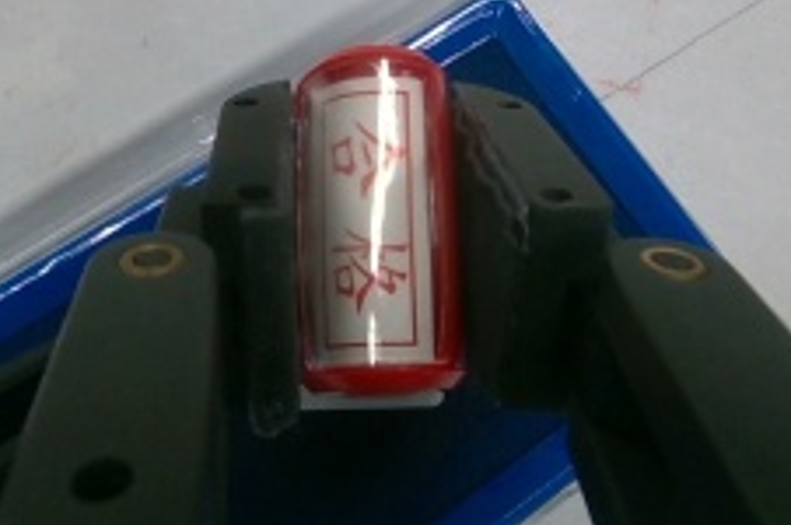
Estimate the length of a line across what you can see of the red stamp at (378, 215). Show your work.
True span ~ 4.7 cm
Endpoints: (378, 47), (378, 397)
Span in pixels = 397 - 47 = 350 px
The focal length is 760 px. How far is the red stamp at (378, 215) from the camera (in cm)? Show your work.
Depth = focal length * true span / span in pixels = 760 * 4.7 / 350 = 10.2 cm
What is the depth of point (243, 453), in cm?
12.9
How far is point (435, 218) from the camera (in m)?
0.102
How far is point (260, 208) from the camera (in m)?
0.085
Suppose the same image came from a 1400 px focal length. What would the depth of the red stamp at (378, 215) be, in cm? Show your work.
Depth = focal length * true span / span in pixels = 1400 * 4.7 / 350 = 18.8 cm
